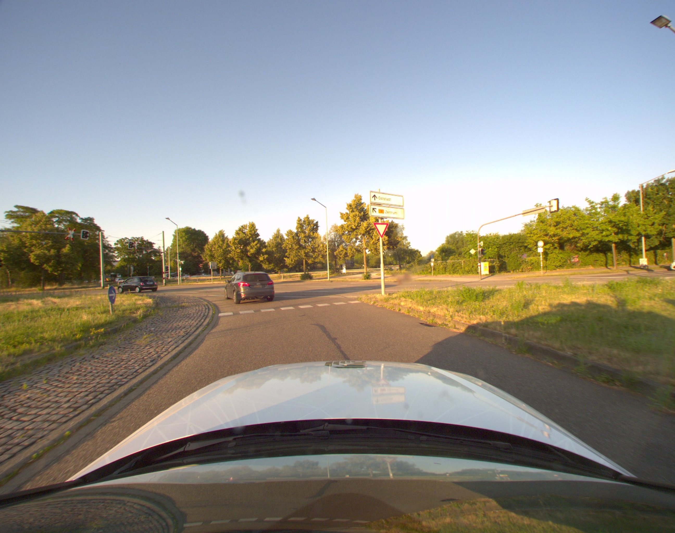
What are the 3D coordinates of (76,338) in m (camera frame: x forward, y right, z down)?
(5.26, -5.53, 1.51)

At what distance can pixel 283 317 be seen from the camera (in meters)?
8.11

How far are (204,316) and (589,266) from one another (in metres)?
44.4

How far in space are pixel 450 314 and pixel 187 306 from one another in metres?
10.4

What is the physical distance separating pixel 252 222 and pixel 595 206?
44514 millimetres

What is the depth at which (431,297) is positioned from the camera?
30.7 ft

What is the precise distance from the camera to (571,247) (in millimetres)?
32451

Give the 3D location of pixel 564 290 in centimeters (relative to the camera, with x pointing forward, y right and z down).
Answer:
(956, 843, 95)

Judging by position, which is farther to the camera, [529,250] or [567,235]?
[529,250]

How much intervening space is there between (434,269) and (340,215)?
1596 cm

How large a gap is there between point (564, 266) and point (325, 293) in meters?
33.2

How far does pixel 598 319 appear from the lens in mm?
5227

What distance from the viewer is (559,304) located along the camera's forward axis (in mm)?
7206

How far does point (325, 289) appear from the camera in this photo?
63.5ft

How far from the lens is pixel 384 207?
11938 mm

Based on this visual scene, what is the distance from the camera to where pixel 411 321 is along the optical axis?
23.0 ft

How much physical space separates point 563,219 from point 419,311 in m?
31.6

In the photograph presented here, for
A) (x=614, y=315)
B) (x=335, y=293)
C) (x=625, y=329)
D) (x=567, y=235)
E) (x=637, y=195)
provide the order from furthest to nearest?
(x=637, y=195), (x=567, y=235), (x=335, y=293), (x=614, y=315), (x=625, y=329)

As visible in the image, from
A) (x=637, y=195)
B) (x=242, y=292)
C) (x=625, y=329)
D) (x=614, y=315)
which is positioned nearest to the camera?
(x=625, y=329)

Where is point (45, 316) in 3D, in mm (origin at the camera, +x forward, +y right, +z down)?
(8054, -9468, 1634)

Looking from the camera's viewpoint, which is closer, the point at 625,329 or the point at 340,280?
the point at 625,329

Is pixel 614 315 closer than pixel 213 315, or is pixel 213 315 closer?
pixel 614 315

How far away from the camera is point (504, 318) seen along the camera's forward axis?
5683mm
